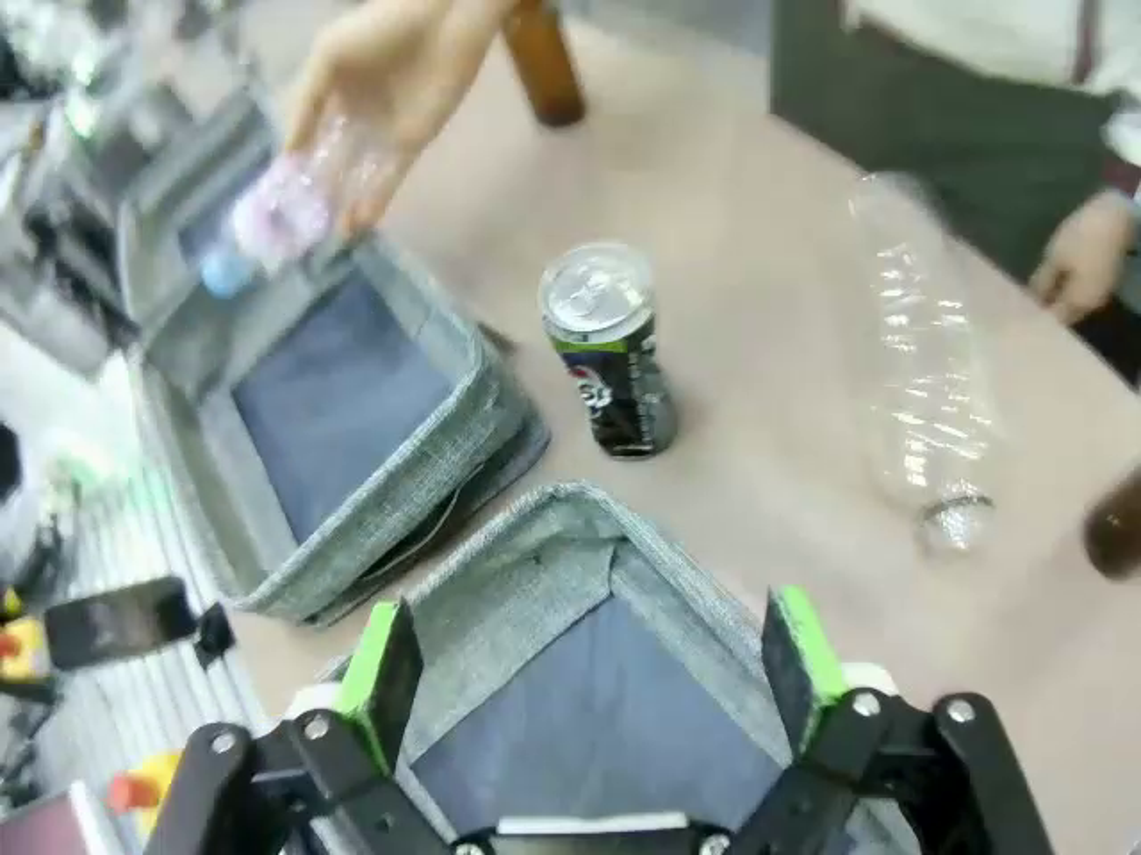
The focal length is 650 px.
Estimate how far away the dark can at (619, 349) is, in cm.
32.2
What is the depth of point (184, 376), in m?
0.50
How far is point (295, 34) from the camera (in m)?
1.61
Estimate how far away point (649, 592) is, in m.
0.35
